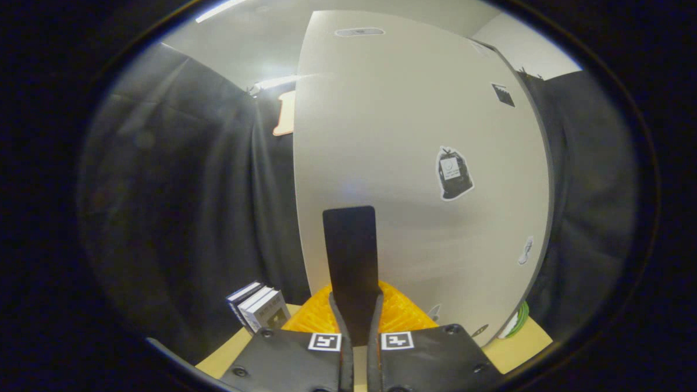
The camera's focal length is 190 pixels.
- Judge whether the point at (215, 277) lies more than 100 cm away from the camera.
- No
- What distance is there between the point at (274, 207) and the point at (290, 89)?
- Roughly 77.2 cm
- Find the depth of the point at (272, 137).
- Roughly 88.5 cm
- Depth estimate for the point at (289, 297), please.
- Roughly 82.4 cm
